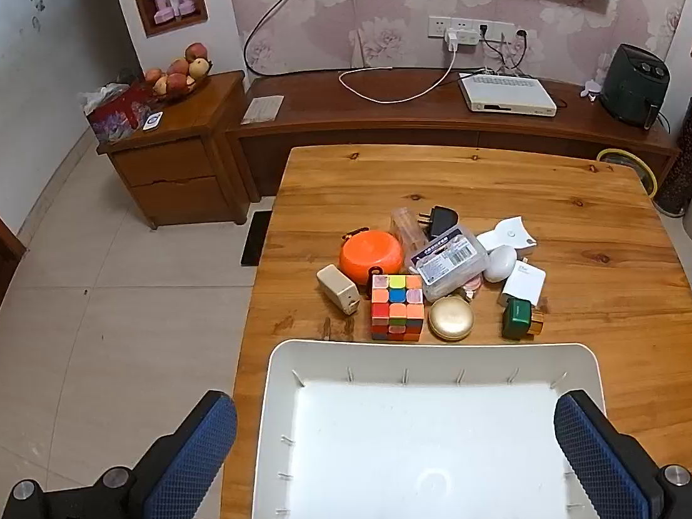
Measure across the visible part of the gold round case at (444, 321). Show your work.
Actual span ≈ 5.5 cm
Endpoints: (429, 327), (472, 311)
Span in pixels = √((472 − 429)² + (327 − 311)²) = 46 px
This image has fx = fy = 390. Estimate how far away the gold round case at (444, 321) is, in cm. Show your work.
Depth = focal length × actual span / span in pixels = 390 × 5.5 / 46 = 46.6 cm
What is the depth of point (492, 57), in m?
1.313
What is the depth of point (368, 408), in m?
0.391
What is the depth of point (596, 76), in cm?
132.4
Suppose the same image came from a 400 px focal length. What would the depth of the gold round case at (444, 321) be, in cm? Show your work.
Depth = focal length × actual span / span in pixels = 400 × 5.5 / 46 = 47.8 cm
